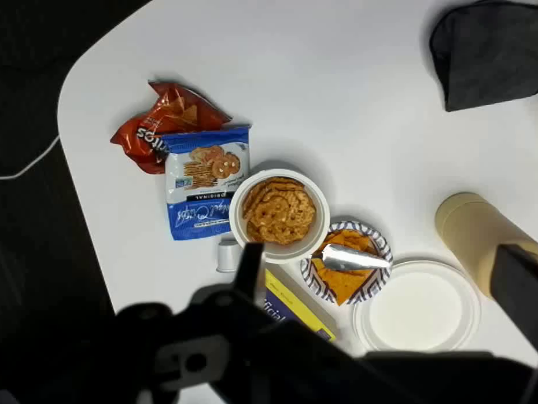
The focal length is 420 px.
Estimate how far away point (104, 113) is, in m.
0.666
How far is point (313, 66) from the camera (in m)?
0.629
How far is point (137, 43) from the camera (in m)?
0.629
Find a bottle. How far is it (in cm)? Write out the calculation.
Position in the image: (470, 231)
Edge pixels: (462, 265), (515, 224)
Size in pixels = √((515 - 462)² + (265 - 224)²) = 67 px
True size ≈ 8.7 cm
Depth = focal length × true size / size in pixels = 420 × 8.7 / 67 = 54.5 cm
